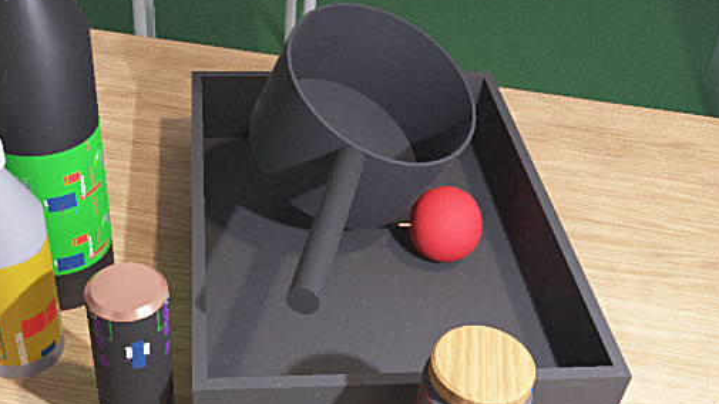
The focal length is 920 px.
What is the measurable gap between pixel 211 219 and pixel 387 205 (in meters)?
0.177

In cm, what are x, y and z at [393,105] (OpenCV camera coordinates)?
(3.1, -8.9, 86.3)

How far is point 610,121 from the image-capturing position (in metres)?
1.032

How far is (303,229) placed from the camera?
834mm

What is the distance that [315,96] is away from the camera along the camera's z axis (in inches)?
33.14

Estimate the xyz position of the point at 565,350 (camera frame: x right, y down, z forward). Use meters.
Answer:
(0.161, 0.117, 0.726)

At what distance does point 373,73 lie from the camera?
85.2 centimetres

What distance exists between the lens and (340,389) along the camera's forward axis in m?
0.605

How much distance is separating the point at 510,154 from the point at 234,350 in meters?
0.320

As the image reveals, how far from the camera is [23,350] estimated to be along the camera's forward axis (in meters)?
0.653

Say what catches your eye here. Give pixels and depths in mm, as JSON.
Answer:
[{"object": "pot", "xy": [370, 107], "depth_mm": 866}, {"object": "bottle", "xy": [2, 263], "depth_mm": 599}]

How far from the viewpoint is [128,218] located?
0.827 m

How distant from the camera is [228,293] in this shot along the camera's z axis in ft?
2.493
